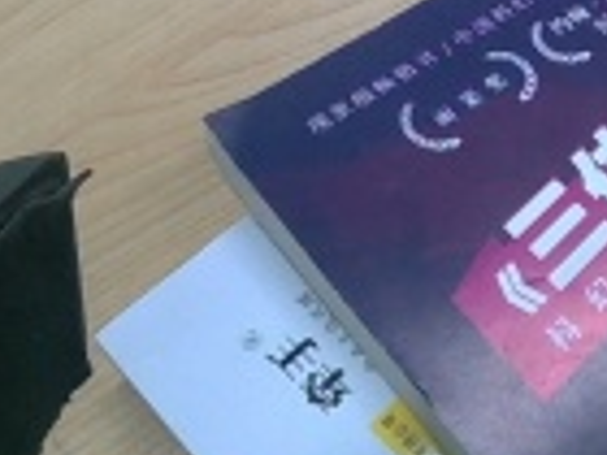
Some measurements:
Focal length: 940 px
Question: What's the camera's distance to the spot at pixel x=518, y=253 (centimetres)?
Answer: 16 cm

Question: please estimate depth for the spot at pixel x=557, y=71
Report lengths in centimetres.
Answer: 17 cm

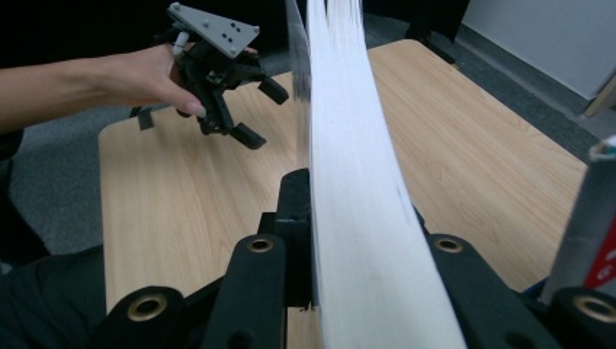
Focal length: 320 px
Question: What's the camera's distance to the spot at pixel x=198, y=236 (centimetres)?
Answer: 37 cm

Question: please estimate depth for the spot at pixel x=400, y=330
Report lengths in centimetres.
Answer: 5 cm

